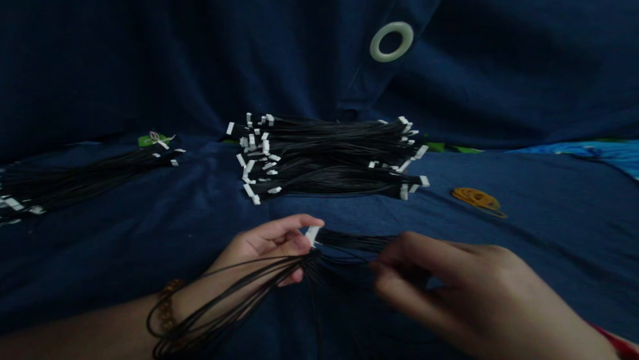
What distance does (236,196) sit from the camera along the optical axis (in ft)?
1.046

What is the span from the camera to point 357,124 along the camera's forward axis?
0.410m

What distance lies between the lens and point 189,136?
1.477ft

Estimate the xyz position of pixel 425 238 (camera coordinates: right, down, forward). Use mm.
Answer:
(64, 49, 149)

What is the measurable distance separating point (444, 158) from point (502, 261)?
1.680 feet

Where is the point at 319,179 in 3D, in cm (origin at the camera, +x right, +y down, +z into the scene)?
(-0.3, -0.2, 36.8)

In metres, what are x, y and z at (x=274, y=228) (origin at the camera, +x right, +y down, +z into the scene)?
(-0.042, 0.060, 0.185)

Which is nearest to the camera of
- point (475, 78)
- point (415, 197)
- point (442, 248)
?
point (442, 248)

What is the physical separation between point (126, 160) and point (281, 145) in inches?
12.97

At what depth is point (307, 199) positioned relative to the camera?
1.138 feet

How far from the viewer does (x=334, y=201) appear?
1.164 ft

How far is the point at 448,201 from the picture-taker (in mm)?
404

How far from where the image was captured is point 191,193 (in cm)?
30.4

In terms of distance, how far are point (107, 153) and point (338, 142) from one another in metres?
0.484

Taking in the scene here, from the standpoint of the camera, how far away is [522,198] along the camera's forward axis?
1.434ft

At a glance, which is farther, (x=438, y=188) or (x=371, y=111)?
(x=371, y=111)

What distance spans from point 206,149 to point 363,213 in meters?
0.379

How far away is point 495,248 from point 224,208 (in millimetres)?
287

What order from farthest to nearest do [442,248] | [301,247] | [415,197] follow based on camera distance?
[415,197], [301,247], [442,248]

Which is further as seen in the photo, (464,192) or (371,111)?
(371,111)

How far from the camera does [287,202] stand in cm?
33.3

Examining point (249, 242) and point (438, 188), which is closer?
point (249, 242)

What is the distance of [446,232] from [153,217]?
0.414 meters
